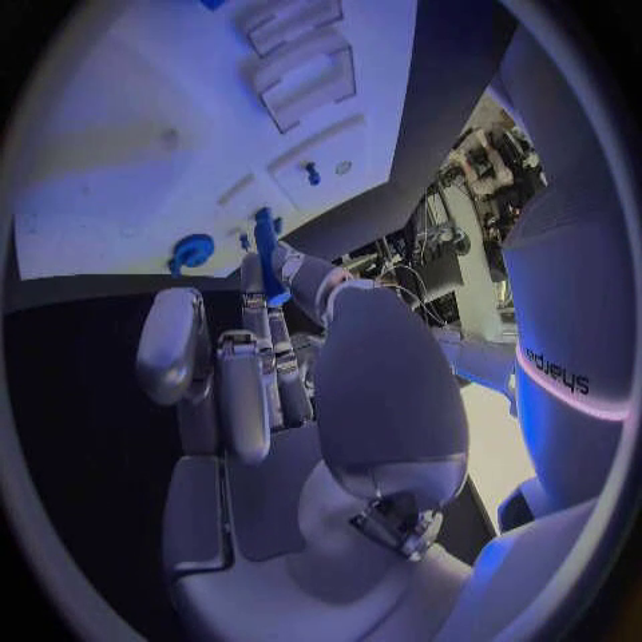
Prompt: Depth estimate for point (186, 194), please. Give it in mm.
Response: 135 millimeters.

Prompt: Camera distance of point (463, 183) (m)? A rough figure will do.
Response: 1.75 meters.

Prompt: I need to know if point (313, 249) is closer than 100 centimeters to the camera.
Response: Yes.

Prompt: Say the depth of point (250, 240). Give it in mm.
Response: 274 millimeters.

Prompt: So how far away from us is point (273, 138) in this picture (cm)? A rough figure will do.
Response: 13 centimeters.

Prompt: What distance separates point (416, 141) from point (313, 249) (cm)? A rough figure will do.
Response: 33 centimeters.

